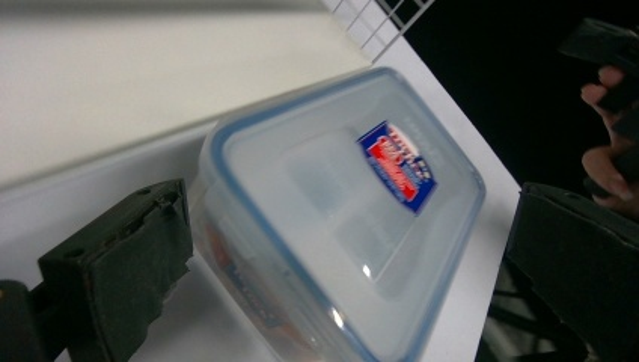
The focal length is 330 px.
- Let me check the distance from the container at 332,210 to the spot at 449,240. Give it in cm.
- about 8 cm
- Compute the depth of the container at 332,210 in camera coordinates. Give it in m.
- about 0.14 m
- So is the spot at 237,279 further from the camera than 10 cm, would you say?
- yes
